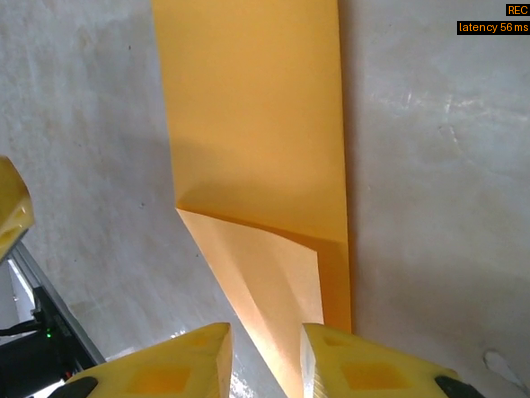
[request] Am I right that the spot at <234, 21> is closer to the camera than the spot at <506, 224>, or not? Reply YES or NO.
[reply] NO
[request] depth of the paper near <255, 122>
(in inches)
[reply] It's 5.0 inches away.
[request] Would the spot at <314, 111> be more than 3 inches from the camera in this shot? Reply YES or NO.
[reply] YES
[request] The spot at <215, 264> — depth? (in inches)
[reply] The camera is 6.1 inches from the spot at <215, 264>.
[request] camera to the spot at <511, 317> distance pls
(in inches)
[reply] That's 3.2 inches.
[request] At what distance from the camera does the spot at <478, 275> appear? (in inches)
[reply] Its depth is about 3.3 inches.
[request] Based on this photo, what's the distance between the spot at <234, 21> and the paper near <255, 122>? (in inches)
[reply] Looks like 1.4 inches.
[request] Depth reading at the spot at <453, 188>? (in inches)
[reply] The camera is 3.3 inches from the spot at <453, 188>.
